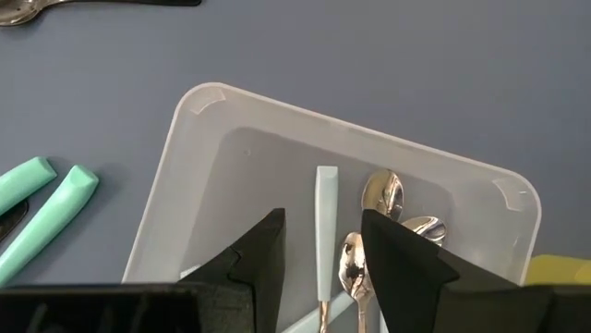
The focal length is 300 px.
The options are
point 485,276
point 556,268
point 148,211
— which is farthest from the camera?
point 556,268

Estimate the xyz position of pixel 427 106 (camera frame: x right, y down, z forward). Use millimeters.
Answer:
(92, -45, 212)

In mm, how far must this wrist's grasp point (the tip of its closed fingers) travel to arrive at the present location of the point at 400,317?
41

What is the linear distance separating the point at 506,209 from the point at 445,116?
3.10 inches

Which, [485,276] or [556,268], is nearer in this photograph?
[485,276]

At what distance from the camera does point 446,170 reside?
0.18 metres

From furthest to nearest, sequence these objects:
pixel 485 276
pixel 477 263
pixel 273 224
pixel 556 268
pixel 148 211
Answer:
pixel 477 263
pixel 556 268
pixel 148 211
pixel 273 224
pixel 485 276

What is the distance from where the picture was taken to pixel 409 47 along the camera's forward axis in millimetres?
214

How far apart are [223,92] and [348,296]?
155mm

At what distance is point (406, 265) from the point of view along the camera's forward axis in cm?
7.2

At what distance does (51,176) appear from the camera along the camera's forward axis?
0.21 metres

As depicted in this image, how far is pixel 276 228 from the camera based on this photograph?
0.284ft

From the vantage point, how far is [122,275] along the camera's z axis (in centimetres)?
21.0

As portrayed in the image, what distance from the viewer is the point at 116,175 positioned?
0.700 feet

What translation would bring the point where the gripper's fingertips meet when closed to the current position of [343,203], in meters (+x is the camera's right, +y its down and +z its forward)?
(0.022, 0.004, 0.099)

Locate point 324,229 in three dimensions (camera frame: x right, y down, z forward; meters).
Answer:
(0.018, 0.041, 0.207)

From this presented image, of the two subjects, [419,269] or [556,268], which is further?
[556,268]

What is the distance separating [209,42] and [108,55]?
2.95 inches

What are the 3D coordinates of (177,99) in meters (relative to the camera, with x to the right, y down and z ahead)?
(-0.087, -0.051, 0.215)

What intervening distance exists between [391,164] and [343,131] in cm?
5.8

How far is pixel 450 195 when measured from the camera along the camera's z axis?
207 mm

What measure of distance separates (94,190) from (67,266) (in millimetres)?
58

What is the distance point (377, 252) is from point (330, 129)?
91 millimetres

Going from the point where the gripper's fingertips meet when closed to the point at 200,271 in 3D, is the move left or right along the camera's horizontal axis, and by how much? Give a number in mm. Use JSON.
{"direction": "left", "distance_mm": 31}

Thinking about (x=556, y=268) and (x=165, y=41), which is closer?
(x=556, y=268)

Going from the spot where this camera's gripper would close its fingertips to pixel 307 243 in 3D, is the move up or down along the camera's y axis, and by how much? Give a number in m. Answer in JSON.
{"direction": "down", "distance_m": 0.032}

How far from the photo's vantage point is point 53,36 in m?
0.22
